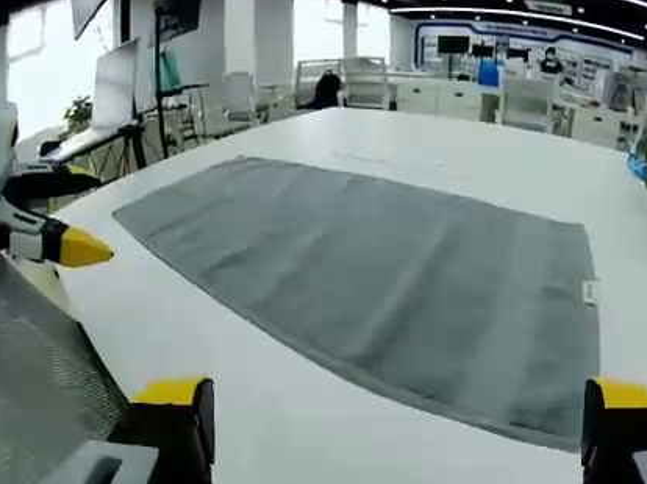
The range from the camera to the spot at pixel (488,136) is 0.808 m.
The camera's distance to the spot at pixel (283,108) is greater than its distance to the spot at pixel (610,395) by 3.265 m.
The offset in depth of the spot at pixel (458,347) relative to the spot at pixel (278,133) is -0.725 m.
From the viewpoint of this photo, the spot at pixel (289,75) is 4.632 m away.
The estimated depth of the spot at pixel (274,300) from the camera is 0.305 m.
